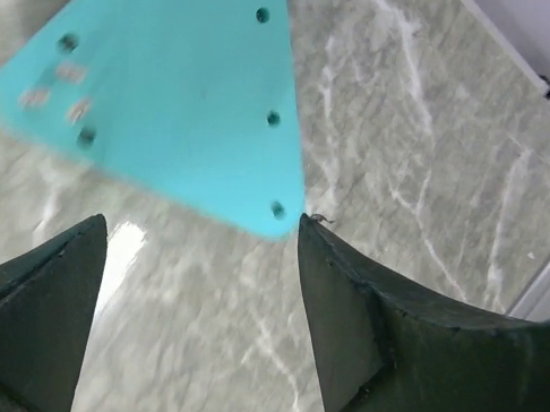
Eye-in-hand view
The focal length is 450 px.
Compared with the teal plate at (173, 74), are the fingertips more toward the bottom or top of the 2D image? bottom
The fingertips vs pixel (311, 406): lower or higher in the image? higher
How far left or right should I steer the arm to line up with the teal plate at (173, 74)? left 12 mm
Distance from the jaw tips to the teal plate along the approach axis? 64 mm
